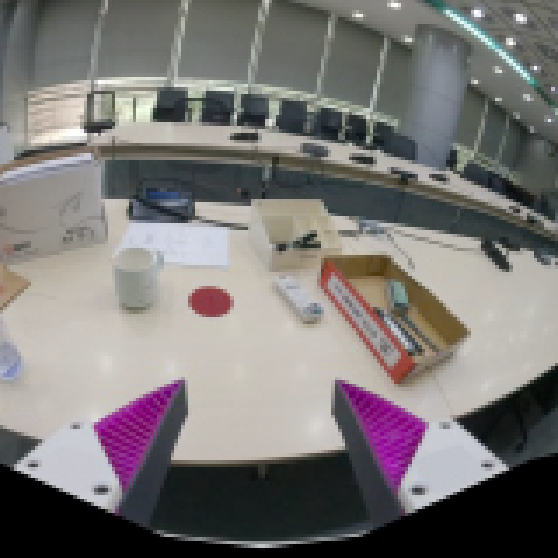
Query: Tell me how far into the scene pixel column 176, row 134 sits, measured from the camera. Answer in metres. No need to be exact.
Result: about 2.01 m
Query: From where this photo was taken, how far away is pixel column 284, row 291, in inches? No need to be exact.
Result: about 26 in
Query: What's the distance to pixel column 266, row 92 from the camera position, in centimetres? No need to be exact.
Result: about 481 cm
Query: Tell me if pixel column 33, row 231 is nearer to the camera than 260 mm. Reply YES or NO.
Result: NO
